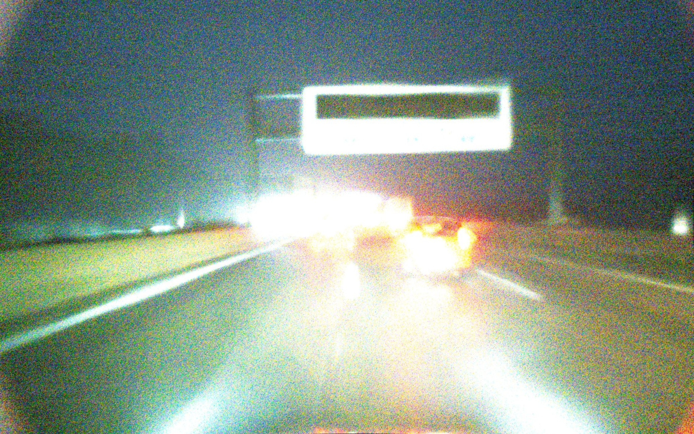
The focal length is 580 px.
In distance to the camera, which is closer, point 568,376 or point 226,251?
point 568,376

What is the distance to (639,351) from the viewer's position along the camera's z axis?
6.73 meters

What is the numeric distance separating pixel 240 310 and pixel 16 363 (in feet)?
12.2

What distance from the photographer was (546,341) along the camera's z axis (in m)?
7.23

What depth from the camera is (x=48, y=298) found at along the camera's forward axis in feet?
31.2

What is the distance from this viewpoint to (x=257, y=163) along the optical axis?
1451 inches

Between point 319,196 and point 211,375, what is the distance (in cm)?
3123

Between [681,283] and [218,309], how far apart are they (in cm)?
1086

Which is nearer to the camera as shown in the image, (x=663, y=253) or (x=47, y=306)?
(x=47, y=306)

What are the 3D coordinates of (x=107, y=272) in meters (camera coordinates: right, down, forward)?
(-5.05, 1.16, 12.04)

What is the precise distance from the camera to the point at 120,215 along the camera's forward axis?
1441 cm

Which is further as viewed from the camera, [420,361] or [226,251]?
[226,251]

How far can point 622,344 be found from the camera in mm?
7149

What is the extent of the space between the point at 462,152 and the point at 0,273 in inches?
1211

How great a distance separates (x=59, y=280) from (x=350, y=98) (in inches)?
1100

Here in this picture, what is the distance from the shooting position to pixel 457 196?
36771 mm

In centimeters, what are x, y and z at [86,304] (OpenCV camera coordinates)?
(-436, 142, 958)

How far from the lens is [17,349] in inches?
263

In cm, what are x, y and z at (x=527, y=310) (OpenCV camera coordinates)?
(291, 154, 973)

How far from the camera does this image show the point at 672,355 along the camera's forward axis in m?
6.63

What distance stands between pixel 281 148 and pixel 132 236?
22.0m

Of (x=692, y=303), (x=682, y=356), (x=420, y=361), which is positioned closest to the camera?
(x=420, y=361)

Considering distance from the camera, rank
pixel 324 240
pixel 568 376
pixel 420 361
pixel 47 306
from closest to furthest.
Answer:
pixel 568 376, pixel 420 361, pixel 47 306, pixel 324 240
